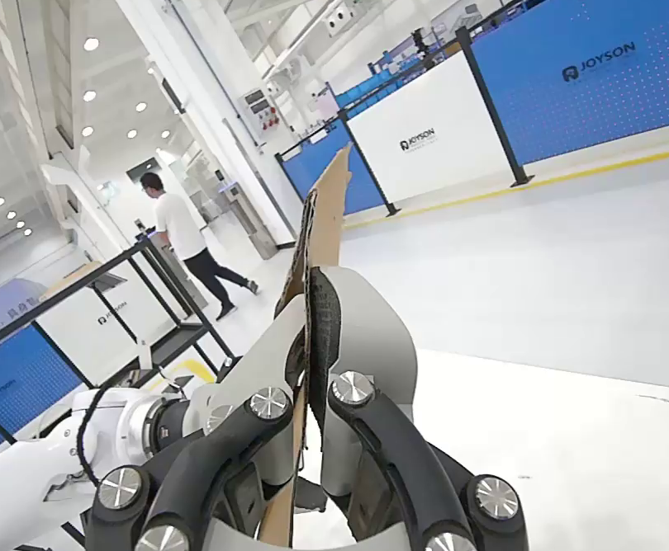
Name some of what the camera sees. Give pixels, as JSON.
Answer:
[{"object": "carton", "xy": [323, 209]}]

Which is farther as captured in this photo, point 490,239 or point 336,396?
point 490,239

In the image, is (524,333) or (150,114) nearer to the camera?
(524,333)

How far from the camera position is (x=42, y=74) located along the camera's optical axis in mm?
4061

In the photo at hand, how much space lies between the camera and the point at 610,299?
1.490 m

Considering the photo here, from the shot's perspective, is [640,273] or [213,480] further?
[640,273]

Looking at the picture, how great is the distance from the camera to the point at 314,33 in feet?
16.505

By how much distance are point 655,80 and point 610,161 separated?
48.9 cm

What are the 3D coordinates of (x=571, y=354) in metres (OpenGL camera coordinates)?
(0.817, -0.279, -1.381)

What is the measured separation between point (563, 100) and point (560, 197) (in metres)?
0.672

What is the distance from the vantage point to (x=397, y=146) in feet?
12.166

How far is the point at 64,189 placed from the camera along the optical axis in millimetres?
5172

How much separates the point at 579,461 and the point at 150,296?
1.527 meters

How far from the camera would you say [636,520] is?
0.297 m

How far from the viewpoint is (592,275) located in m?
1.673

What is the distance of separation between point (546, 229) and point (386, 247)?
1391mm

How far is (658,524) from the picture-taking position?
285 millimetres

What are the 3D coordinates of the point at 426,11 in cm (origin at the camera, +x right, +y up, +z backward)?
(92.8, 274.5, -413.0)
